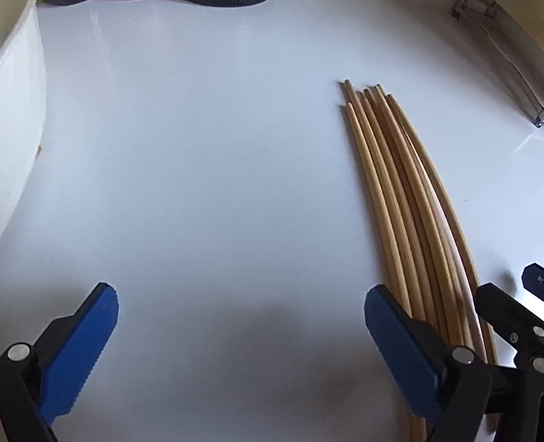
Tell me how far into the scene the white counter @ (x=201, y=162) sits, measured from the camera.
16.7 centimeters
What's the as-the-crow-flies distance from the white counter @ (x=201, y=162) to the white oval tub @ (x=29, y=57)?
10.8 centimeters
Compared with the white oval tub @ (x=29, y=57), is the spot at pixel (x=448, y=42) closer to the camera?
no
